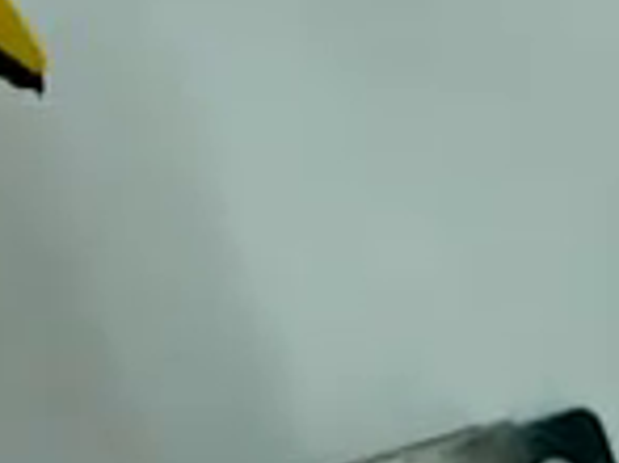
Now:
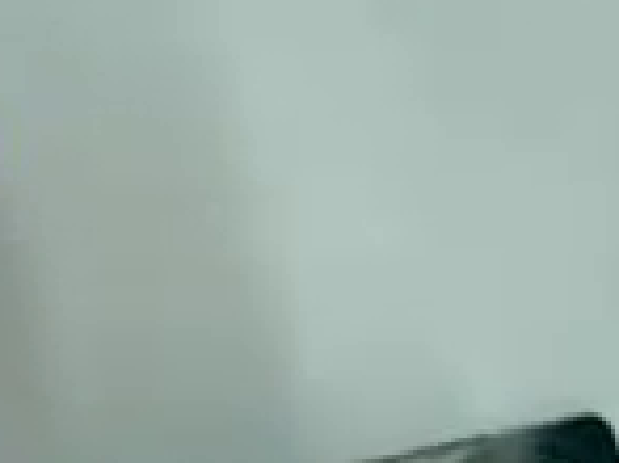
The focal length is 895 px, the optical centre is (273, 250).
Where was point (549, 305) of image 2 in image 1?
[532, 309]
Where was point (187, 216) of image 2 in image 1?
[188, 250]
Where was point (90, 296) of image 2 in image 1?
[102, 329]
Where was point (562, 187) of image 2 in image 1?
[536, 199]
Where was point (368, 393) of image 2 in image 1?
[367, 402]
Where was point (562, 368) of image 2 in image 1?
[547, 361]
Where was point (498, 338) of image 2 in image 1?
[486, 343]
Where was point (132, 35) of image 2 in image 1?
[128, 87]
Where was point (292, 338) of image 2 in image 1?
[293, 356]
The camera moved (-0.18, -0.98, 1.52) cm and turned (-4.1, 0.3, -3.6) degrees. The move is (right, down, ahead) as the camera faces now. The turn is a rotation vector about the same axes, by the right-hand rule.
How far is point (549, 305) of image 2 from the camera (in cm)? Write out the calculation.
Same point in image 1: (532, 309)
Lens distortion: too large to triangulate
Depth ≈ 20.5 cm
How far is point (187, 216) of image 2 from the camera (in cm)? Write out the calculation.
Same point in image 1: (188, 250)
Lens distortion: small
Corrected for the turn = (188, 250) rotated by (4.1, -0.3, 3.6) degrees = (185, 180)
Parallax in y = 180 - 216 = -36 px
Pixels from centre = 180 - 250 = -70 px
Depth = (focal length · move down - pixels from centre · move ahead) / parallax = (895 · (-0.98) - (-70) · 1.52) / (-36) = (-877.1 - (-106.4)) / (-36) = -770.7 / (-36) = 21.4 cm
